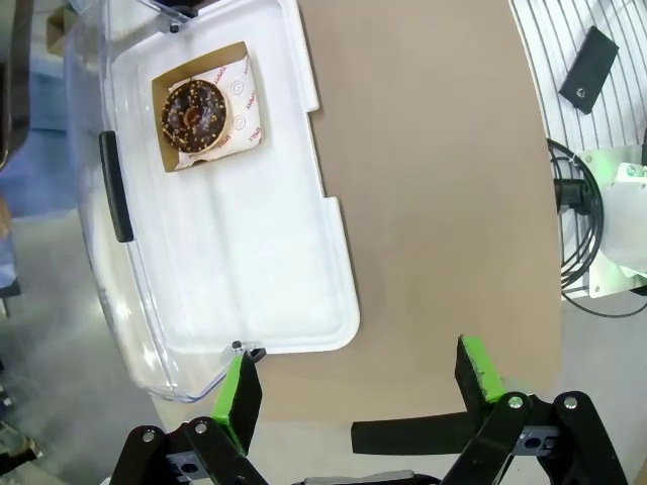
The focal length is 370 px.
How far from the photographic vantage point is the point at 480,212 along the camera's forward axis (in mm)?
385

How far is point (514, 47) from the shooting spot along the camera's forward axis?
1.103 feet

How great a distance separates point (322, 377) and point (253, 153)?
0.302 metres

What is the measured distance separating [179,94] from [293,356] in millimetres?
369

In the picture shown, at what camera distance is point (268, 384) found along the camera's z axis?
1.615 ft

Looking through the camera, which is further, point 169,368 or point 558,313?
point 558,313

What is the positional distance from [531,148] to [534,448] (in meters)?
0.364

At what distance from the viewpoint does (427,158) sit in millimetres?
388

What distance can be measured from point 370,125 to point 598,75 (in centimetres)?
40.1

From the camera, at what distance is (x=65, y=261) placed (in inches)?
69.67

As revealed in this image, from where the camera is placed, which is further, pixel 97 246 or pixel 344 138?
pixel 344 138

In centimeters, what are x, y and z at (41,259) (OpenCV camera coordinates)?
(-176.2, 7.6, 182.5)

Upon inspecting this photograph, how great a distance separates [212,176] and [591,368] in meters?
1.398

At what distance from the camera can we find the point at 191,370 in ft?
1.662

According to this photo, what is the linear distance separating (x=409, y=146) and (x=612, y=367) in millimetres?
1329

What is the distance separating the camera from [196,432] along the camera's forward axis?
0.092 m

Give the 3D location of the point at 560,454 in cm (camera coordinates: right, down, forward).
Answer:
(6.8, 6.0, 7.7)

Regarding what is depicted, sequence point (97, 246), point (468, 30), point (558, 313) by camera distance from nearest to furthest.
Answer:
point (97, 246) → point (468, 30) → point (558, 313)

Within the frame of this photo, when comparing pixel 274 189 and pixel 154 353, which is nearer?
pixel 154 353

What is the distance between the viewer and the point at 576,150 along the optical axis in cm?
45.8

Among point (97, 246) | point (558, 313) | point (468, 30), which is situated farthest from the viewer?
point (558, 313)

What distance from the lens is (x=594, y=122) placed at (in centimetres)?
43.9

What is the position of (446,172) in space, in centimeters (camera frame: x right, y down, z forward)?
(13.8, -8.3, 38.6)
